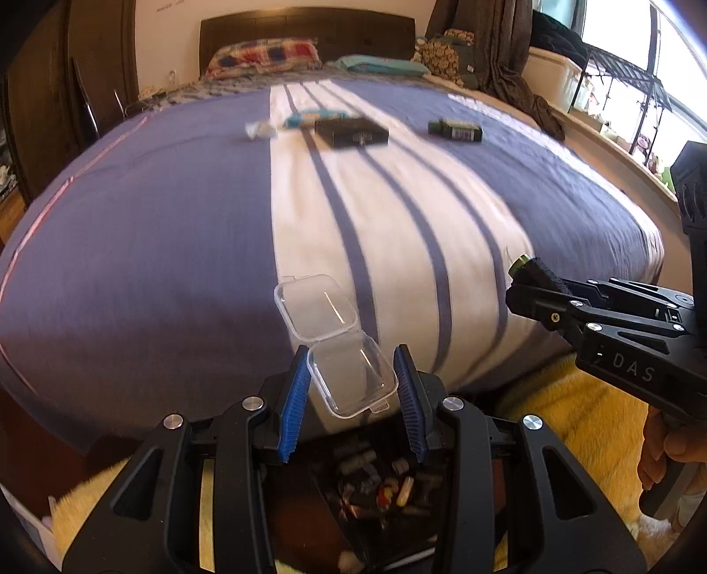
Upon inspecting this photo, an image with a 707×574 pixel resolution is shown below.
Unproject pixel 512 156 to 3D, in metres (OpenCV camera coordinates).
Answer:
(0.230, -0.188, 0.317)

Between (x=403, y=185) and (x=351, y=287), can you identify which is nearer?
(x=351, y=287)

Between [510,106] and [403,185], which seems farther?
[510,106]

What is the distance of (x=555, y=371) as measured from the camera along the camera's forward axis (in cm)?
35.1

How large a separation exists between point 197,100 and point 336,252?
3.134 feet

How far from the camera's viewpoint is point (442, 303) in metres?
0.171

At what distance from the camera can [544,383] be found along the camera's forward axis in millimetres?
356

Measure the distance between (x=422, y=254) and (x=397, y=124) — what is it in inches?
11.57

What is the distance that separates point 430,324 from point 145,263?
7.91 inches

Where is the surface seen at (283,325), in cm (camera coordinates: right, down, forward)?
(-4.1, 2.3, 15.0)

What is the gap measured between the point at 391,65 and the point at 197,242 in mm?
1641

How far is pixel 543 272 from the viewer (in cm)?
13.4

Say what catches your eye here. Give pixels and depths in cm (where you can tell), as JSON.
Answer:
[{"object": "bed", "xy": [154, 198], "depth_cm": 19.8}, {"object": "window", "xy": [619, 26]}, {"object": "dark bin", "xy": [379, 485], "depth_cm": 43.6}]

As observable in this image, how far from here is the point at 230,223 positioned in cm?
17.5

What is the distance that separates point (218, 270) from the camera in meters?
0.150

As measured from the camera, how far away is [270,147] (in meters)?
0.273

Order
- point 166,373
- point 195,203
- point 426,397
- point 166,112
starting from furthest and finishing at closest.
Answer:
point 166,112 → point 195,203 → point 166,373 → point 426,397

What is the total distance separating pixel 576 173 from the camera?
0.400 metres
